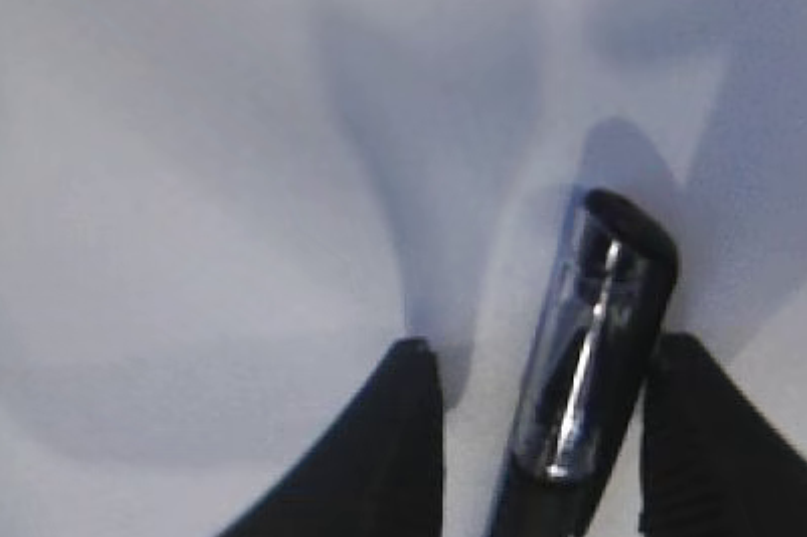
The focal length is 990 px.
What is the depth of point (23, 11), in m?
0.10
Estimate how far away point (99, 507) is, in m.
0.14
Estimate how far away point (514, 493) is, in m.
0.12
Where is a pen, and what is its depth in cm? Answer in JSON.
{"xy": [618, 262], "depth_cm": 10.7}
